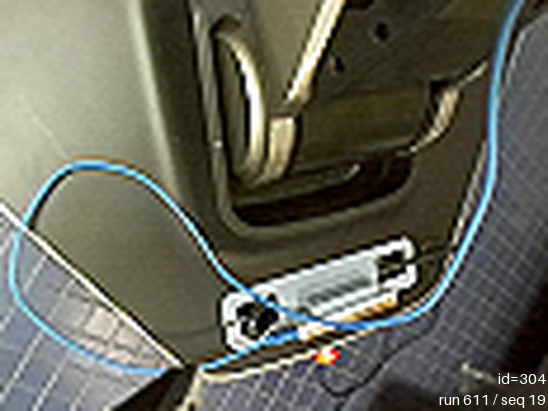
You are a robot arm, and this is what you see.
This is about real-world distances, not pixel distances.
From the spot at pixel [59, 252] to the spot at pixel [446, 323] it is 39.3 inches.
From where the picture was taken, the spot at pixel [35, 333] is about 23.6 inches away.
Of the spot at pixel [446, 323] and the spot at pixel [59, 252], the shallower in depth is the spot at pixel [59, 252].
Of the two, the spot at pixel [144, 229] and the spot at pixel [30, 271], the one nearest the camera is the spot at pixel [144, 229].
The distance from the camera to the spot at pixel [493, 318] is 45.6 inches.
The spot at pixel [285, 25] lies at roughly 9.8 inches from the camera.
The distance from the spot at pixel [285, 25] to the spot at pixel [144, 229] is 7.1 inches.
